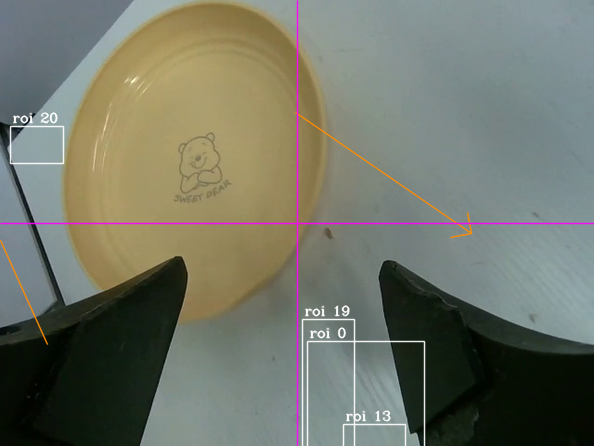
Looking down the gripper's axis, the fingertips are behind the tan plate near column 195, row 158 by 11 centimeters.
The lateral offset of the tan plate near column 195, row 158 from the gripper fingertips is 6 centimeters left.
